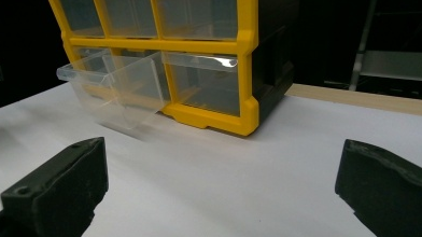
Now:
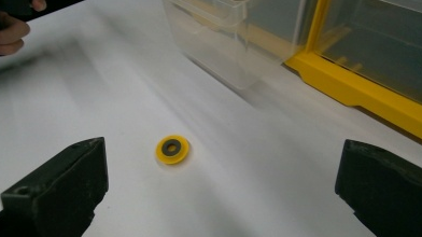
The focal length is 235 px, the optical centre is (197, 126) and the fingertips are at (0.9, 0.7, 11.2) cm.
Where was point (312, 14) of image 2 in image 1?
[166, 83]
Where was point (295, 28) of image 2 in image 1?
[158, 91]
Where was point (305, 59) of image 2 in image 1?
[173, 107]
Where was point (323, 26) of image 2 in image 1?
[177, 88]
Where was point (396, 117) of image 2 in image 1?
[225, 126]
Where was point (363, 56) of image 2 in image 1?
[206, 100]
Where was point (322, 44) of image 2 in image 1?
[182, 98]
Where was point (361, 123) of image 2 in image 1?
[211, 136]
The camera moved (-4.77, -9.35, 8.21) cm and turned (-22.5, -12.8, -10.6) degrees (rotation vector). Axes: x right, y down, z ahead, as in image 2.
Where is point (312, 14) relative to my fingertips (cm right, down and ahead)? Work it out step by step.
Match in image 1: (166, 83)
Lens distortion: small
With the camera's turn undone = (166, 83) rotated by (22.5, 12.8, 10.6) degrees = (238, -27)
Parallax in x = 238 − 312 = -74 px
Pixels from centre = 238 − 197 = 41 px
Depth = (focal length × move right − pixels from centre × move ahead) ÷ parallax = (235 × (-4.77) − 41 × 8.21) ÷ (-74) = (-1120.95 − 336.61) ÷ (-74) = -1457.56 ÷ (-74) = 19.7 cm
Right of the camera = (x − centre x) × depth ÷ focal length = (312 − 197) × 19.7 ÷ 235 = 9.6 cm
Down from the camera = (y − centre y) × depth ÷ focal length = (14 − 126) × 19.7 ÷ 235 = -9.4 cm
Offset = (right, down, depth) − fingertips = (9.6, -9.4, 19.7) − (0.9, 0.7, 11.2) = (8.7, -10.1, 8.5) cm
Is that point where the fingertips would close? no
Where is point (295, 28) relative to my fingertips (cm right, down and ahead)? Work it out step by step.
Match in image 1: (158, 91)
Lens distortion: small
With the camera's turn undone = (158, 91) rotated by (22.5, 12.8, 10.6) degrees = (227, -17)
Parallax in x = 227 − 295 = -68 px
Pixels from centre = 227 − 197 = 30 px
Depth = (focal length × move right − pixels from centre × move ahead) ÷ parallax = (235 × (-4.77) − 30 × 8.21) ÷ (-68) = (-1120.95 − 246.3) ÷ (-68) = -1367.25 ÷ (-68) = 20.1 cm
Right of the camera = (x − centre x) × depth ÷ focal length = (295 − 197) × 20.1 ÷ 235 = 8.4 cm
Down from the camera = (y − centre y) × depth ÷ focal length = (28 − 126) × 20.1 ÷ 235 = -8.4 cm
Offset = (right, down, depth) − fingertips = (8.4, -8.4, 20.1) − (0.9, 0.7, 11.2) = (7.5, -9.1, 8.9) cm
Is that point where the fingertips would close? no
